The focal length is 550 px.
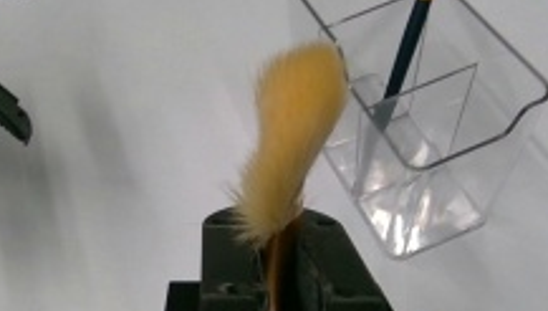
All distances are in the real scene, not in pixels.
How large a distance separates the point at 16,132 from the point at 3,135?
0.385 feet

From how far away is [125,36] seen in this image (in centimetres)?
42.7

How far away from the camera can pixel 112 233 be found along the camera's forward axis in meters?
0.326

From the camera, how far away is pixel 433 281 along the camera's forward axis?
0.294 meters

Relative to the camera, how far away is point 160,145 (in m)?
0.363

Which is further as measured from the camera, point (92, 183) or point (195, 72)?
point (195, 72)

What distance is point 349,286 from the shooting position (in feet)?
0.251

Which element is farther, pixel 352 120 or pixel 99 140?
pixel 99 140

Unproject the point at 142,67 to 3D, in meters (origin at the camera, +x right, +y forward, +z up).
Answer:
(-0.098, 0.407, 0.065)

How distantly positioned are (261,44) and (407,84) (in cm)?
12.9

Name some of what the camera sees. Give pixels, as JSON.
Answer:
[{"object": "clear organizer", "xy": [422, 97]}]

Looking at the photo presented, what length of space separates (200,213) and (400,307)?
0.125m

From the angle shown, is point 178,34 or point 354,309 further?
point 178,34

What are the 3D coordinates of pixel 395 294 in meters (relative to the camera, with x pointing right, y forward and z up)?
(0.063, 0.291, -0.073)

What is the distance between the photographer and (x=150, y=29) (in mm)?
429

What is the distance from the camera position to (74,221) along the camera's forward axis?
33.3 cm

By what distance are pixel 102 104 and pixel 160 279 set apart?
14.8 centimetres

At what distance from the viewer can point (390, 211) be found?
0.272 m
